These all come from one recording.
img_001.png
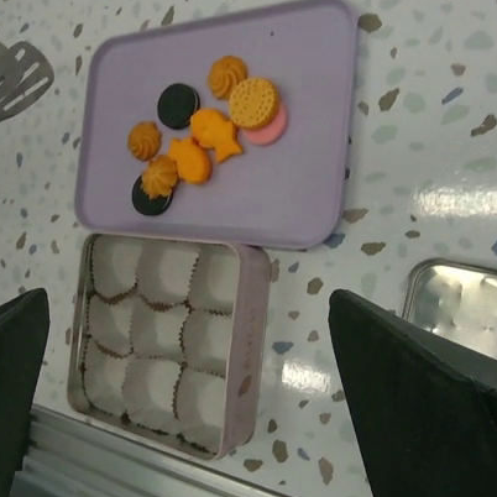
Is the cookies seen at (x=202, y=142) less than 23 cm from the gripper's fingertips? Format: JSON {"result": false}
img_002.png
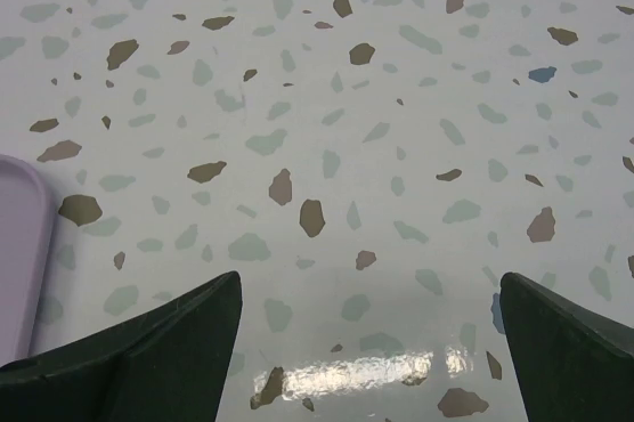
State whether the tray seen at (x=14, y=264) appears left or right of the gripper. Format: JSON {"result": "left"}
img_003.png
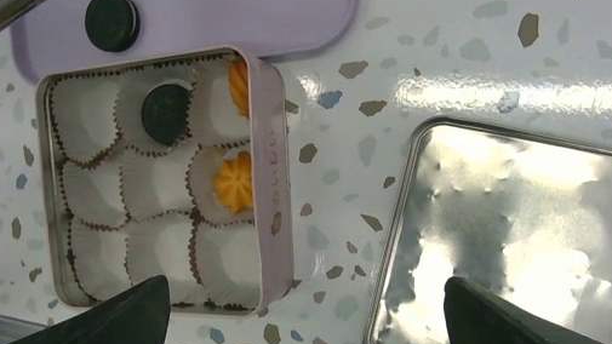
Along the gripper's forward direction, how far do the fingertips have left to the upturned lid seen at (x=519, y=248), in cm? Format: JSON {"result_cm": 11.1}
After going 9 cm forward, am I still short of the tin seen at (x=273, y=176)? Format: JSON {"result": true}
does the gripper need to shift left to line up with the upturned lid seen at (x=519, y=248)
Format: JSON {"result": false}
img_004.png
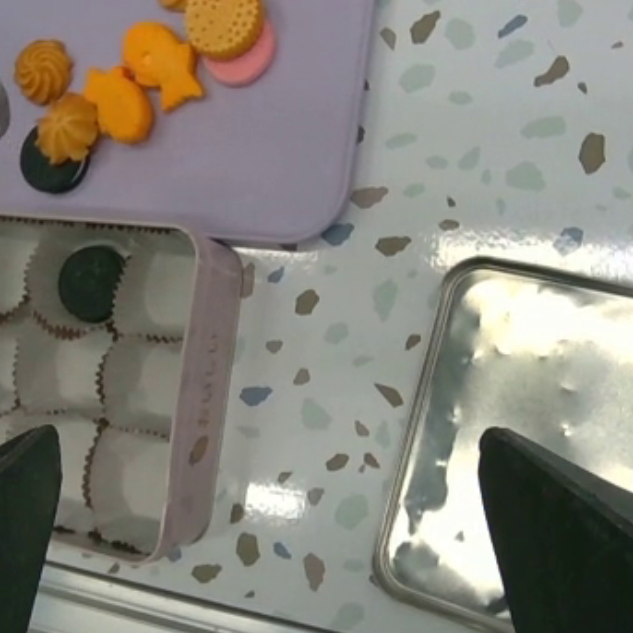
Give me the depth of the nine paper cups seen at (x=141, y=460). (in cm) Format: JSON {"result_cm": 42.6}
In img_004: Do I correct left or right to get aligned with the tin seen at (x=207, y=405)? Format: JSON {"result": "left"}
